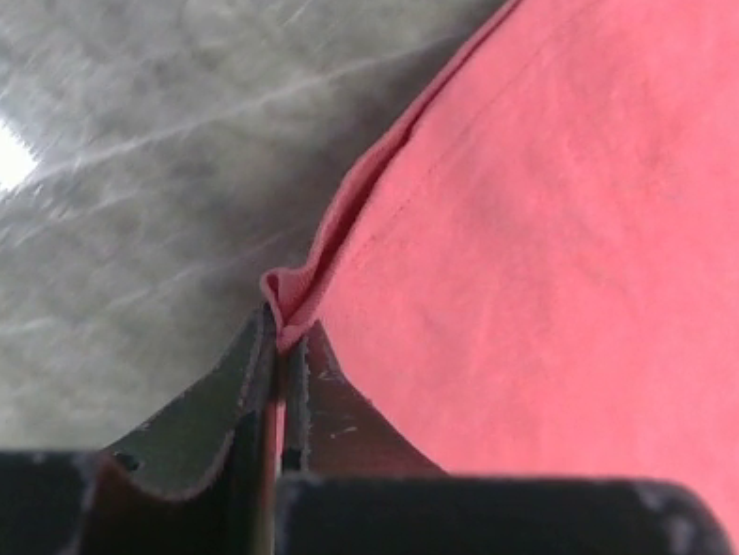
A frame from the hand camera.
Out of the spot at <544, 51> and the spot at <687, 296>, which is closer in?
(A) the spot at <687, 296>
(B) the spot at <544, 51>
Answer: (B)
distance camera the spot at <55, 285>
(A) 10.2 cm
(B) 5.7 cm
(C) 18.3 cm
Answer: (C)
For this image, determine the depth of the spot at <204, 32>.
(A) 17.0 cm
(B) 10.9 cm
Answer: (A)
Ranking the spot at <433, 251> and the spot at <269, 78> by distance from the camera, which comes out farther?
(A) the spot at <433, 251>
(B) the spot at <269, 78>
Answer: (A)
